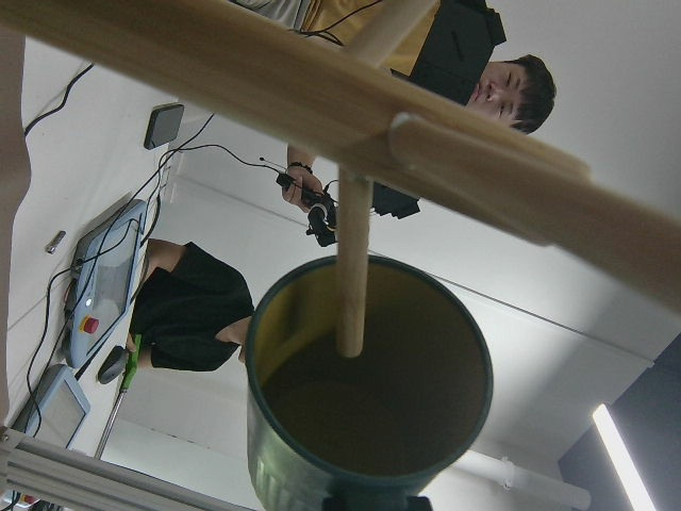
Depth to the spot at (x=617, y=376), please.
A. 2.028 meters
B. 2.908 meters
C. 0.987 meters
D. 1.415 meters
B. 2.908 meters
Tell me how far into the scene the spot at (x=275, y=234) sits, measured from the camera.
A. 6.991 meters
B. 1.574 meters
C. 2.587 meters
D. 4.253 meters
C. 2.587 meters
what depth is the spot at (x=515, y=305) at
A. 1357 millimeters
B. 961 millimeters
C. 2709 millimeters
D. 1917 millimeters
C. 2709 millimeters
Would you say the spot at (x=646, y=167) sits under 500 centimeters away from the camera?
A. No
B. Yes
B. Yes
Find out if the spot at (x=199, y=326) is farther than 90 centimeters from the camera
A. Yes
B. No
A. Yes
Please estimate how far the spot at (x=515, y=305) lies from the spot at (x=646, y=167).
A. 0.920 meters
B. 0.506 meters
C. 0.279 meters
A. 0.920 meters
